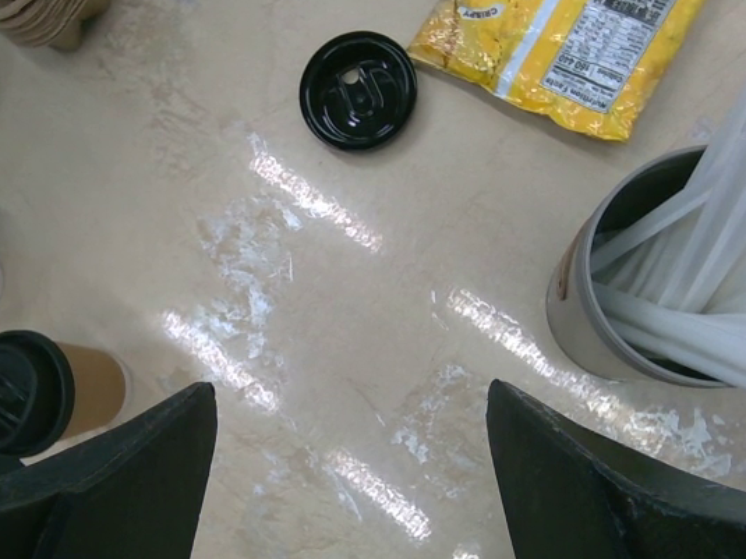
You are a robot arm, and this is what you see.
1. If the items were listed from top to bottom as they appear in the image, would the cup come before the yellow packet at 577,55?
[1] yes [2] no
2
2. Swiping on a touchscreen showing this image from the cup straight over to the yellow packet at 577,55, would the swipe go left or right?
[1] left [2] right
2
3. In standard image coordinates, where y grows downward, which of the cup or the yellow packet at 577,55 has the larger y value?
[1] the yellow packet [2] the cup
2
4. When the yellow packet at 577,55 is pulled away from the cup, which side of the yellow packet at 577,55 goes last, left or right?
[1] right [2] left
2
